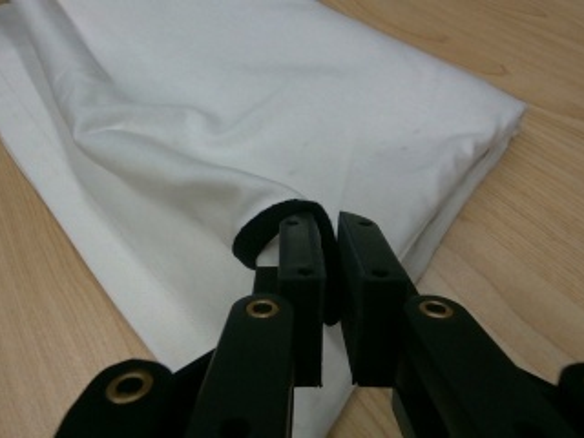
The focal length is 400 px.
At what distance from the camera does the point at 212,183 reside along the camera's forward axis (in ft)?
0.464

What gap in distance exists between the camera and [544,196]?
173 millimetres

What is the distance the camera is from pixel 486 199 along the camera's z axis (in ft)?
0.569

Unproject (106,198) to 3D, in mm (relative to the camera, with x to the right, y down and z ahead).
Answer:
(-83, -9, 176)

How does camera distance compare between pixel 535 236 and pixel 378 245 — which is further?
pixel 535 236

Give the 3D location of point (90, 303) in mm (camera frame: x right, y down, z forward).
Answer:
(-81, 34, 158)

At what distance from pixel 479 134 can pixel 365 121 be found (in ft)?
0.165

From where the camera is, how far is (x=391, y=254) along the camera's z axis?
8.5 centimetres

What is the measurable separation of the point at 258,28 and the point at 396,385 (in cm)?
21.7

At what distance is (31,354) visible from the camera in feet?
0.485

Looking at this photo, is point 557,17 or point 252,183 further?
point 557,17

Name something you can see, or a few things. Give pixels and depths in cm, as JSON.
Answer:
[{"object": "cloth", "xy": [267, 101], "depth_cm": 19.8}]

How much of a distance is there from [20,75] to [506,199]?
278 mm

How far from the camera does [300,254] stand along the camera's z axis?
8.5 cm

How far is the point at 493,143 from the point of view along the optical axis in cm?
17.8

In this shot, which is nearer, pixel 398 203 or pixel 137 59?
pixel 398 203

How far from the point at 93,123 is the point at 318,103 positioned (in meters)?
0.105

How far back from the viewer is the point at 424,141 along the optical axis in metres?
0.180
